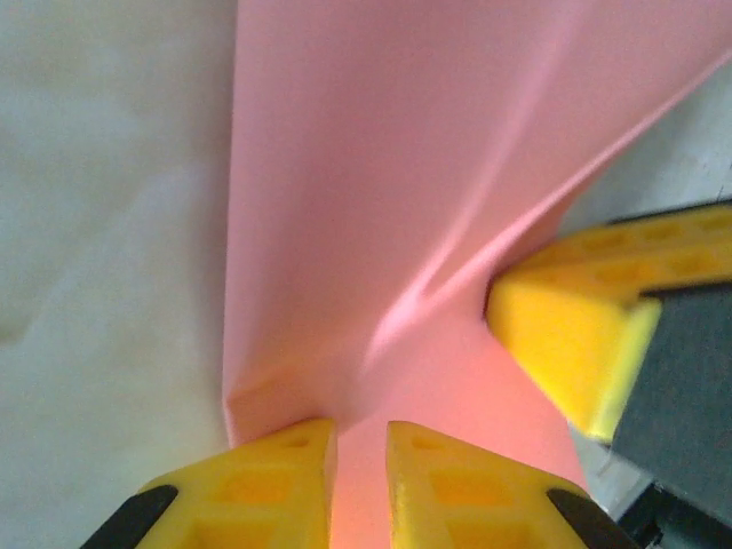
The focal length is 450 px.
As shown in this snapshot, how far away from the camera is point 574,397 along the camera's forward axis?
9.3cm

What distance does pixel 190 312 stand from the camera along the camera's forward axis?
68 millimetres

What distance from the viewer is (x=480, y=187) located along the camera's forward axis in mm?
96

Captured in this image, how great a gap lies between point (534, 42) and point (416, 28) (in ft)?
0.106

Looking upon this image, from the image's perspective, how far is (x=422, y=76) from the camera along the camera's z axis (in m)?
0.077

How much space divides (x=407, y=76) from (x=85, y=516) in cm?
8.8

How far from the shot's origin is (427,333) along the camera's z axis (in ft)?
0.339

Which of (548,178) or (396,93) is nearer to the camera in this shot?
(396,93)

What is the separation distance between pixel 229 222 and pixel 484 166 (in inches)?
2.21

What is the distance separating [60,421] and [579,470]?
0.743ft

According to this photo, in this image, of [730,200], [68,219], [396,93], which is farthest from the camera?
[730,200]

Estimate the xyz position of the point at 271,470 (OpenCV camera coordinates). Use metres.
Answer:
(-0.014, 0.030, 0.071)

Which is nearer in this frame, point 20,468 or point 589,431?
point 20,468

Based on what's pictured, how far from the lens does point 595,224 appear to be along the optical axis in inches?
5.30

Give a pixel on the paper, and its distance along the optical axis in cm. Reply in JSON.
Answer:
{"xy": [378, 172], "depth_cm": 7.9}

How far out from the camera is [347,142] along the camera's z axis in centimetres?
7.3

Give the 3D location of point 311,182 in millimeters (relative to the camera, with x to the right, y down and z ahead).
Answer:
(-7, -15, 72)

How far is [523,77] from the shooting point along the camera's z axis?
9.2cm
